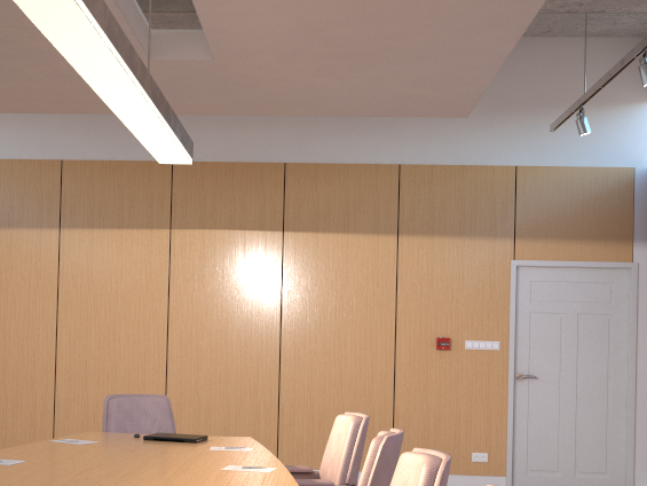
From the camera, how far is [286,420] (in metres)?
9.56

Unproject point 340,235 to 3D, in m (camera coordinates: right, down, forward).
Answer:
(0.16, -0.07, 9.73)

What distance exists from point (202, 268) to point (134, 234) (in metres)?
0.74

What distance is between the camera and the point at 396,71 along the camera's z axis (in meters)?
6.70

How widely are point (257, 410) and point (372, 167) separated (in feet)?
8.38

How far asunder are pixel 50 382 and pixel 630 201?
5737 millimetres

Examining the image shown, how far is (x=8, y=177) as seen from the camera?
9.77m

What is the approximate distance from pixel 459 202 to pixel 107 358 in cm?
367

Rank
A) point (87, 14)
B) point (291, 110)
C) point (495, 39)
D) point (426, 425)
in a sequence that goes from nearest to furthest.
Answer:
point (87, 14)
point (495, 39)
point (291, 110)
point (426, 425)

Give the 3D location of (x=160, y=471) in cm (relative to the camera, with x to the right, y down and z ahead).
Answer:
(-72, 102, 443)

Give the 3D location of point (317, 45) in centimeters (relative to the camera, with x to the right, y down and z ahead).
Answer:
(-4, -116, 612)

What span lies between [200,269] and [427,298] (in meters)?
2.17

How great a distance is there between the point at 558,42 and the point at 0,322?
5943mm

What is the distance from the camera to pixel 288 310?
966 cm

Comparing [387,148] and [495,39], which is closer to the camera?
[495,39]

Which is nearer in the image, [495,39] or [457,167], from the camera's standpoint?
[495,39]

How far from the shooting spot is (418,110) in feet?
25.6

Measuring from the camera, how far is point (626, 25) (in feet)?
31.4

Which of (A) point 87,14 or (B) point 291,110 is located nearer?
(A) point 87,14

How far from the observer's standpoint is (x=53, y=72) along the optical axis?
22.2 feet

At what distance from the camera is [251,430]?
9553 mm

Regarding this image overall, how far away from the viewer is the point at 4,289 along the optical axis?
9668mm

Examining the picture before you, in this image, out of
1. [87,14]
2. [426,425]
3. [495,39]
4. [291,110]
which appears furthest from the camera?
[426,425]
